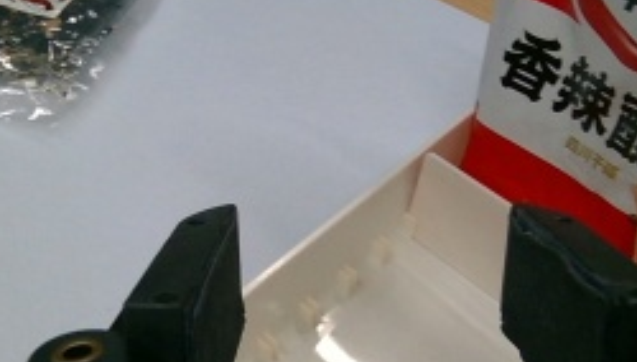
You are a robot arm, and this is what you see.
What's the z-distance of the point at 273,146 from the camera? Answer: 34.0 cm
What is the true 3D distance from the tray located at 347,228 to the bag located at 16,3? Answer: 30.2 cm
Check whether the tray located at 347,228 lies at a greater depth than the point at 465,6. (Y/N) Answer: N
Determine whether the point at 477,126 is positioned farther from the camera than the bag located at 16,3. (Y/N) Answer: N
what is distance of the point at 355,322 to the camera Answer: 25.5 cm
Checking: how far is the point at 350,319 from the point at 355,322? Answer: 0.3 cm
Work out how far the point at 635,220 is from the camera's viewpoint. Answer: 21.4 cm
